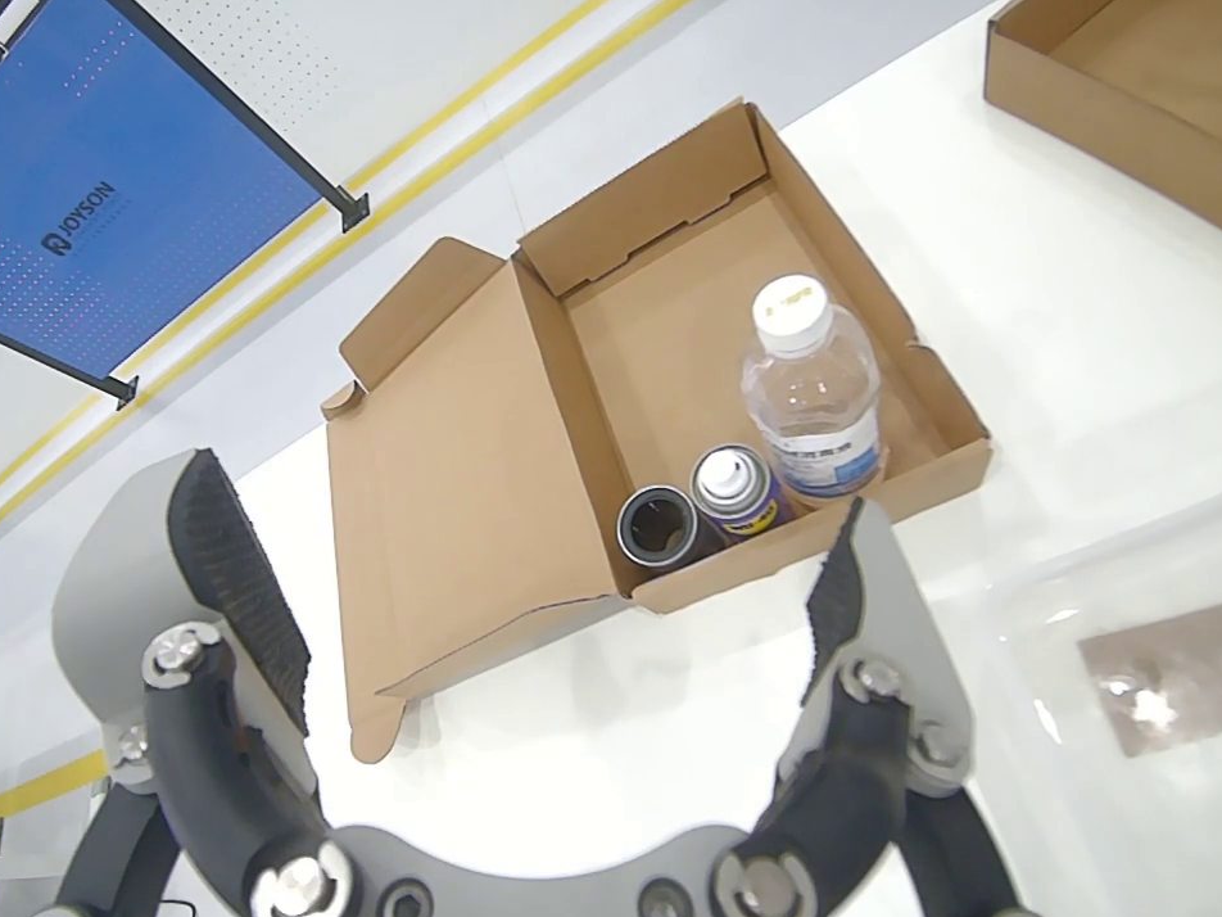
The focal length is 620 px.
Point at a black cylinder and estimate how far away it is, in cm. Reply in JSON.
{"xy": [657, 529], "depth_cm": 37.9}
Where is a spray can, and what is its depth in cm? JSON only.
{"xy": [731, 483], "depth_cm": 32.3}
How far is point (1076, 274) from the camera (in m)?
0.368
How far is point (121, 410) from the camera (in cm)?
285.1
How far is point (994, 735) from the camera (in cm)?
31.7
